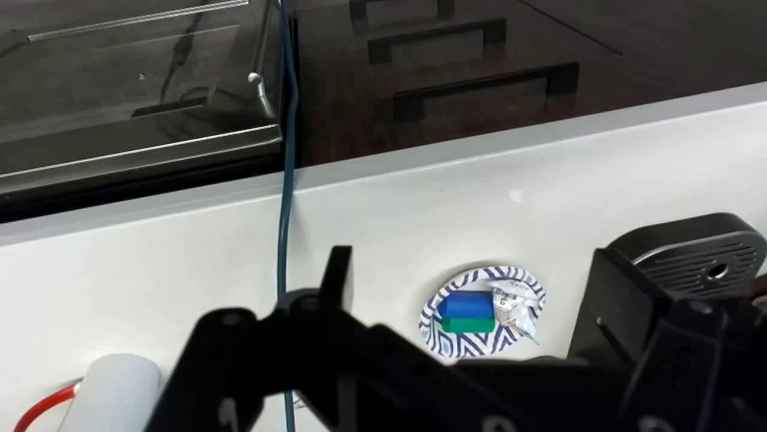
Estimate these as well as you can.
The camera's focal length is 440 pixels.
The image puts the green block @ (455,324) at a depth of 51.5 centimetres.
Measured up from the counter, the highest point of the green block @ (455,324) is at 2.9 centimetres.
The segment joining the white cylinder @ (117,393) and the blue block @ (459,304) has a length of 37.3 centimetres.
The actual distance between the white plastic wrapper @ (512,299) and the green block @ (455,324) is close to 7.3 centimetres.
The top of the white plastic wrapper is 5.0 centimetres above the counter.
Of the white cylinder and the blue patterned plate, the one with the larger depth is the blue patterned plate.
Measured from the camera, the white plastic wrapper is 48.8 centimetres away.
